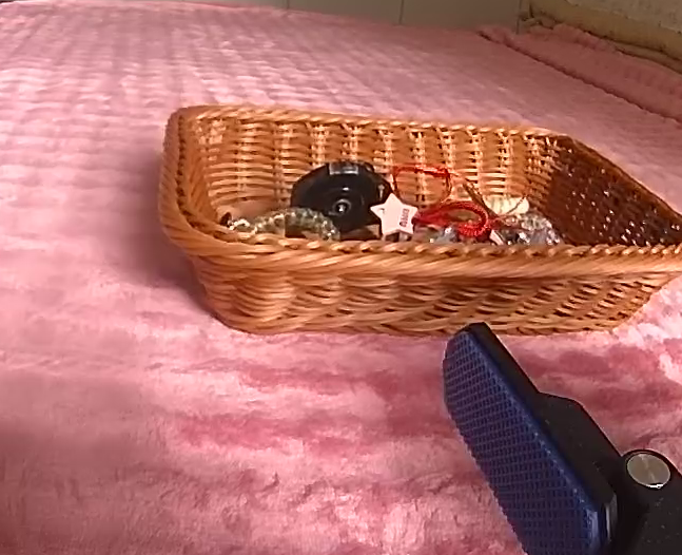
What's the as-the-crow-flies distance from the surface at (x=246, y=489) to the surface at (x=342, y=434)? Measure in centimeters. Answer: ~4.9 cm
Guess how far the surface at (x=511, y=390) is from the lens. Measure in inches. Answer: ~3.7 in
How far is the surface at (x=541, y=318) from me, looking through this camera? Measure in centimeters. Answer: ~32.6 cm
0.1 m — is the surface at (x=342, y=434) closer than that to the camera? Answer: no
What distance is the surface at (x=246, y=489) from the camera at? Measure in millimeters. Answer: ~213 mm
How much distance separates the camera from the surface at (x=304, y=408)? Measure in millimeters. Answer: ~257 mm
